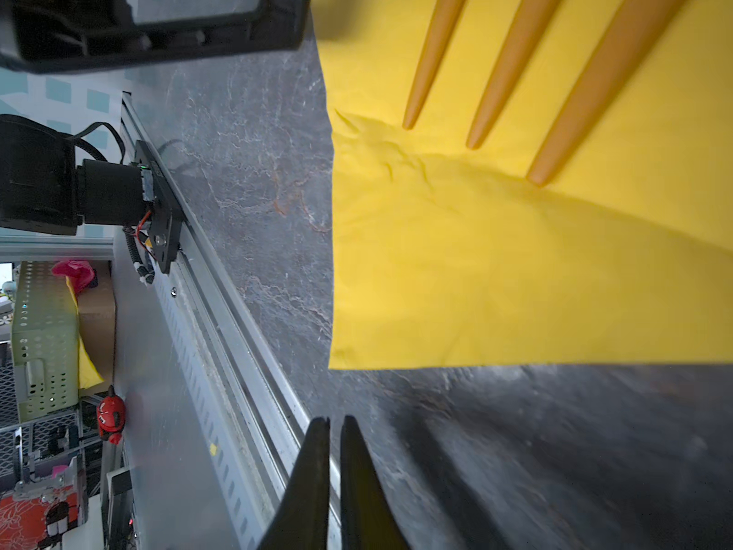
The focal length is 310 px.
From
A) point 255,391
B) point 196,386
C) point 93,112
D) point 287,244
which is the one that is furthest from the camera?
point 93,112

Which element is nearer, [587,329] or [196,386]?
[587,329]

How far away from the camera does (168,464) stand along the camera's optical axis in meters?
0.322

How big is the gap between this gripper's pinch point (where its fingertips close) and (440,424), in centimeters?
3.4

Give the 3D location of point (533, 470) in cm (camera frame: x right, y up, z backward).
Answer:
(4.0, -4.5, -8.2)

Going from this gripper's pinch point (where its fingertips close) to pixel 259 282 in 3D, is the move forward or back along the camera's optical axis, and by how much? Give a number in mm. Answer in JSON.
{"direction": "forward", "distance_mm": 77}

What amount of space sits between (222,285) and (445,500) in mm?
177

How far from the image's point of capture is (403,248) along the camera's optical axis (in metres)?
0.093

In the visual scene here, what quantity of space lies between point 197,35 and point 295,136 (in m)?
0.060

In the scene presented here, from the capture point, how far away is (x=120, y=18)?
8.6 cm

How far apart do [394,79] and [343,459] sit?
0.107 meters

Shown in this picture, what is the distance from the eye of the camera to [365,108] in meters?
0.111

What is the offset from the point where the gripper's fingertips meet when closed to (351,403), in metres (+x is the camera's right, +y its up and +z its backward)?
(0.005, 0.000, -0.028)

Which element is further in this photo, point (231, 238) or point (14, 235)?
point (14, 235)

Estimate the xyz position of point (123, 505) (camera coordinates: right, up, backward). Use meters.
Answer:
(-0.425, -0.378, -0.507)

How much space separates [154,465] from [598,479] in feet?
1.543

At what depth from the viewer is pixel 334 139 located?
0.120 m

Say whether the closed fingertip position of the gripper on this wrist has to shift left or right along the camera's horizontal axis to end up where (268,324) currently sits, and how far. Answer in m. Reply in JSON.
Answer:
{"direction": "left", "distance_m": 0.043}

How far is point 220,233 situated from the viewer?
0.680ft

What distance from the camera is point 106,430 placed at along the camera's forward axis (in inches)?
18.99

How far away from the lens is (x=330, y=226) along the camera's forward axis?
12.8 cm

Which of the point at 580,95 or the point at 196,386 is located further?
the point at 196,386

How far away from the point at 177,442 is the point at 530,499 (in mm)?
328

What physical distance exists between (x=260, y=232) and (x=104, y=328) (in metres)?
0.607

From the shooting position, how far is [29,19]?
6.7 centimetres

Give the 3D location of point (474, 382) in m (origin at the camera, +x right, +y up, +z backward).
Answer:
(0.029, -0.028, -0.090)

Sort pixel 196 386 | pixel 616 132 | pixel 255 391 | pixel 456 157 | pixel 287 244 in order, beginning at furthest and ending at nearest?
pixel 196 386
pixel 255 391
pixel 287 244
pixel 456 157
pixel 616 132
